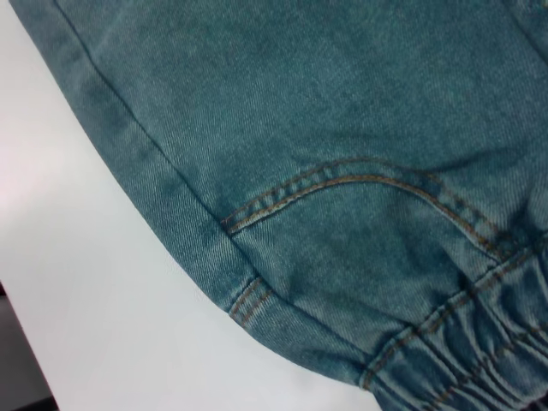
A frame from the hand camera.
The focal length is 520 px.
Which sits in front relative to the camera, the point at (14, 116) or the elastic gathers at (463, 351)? the elastic gathers at (463, 351)
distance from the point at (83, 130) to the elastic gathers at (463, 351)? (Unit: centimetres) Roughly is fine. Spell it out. twenty centimetres
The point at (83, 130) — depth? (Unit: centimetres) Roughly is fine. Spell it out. twenty-six centimetres
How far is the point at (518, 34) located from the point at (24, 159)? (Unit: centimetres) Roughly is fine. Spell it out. twenty-four centimetres
